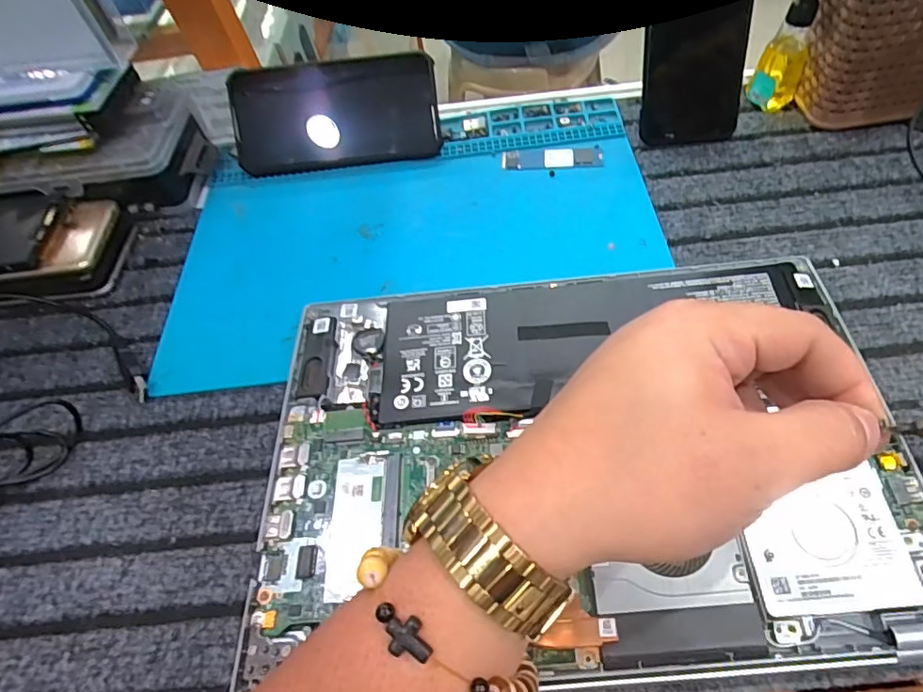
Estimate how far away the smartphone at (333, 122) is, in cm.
43.9
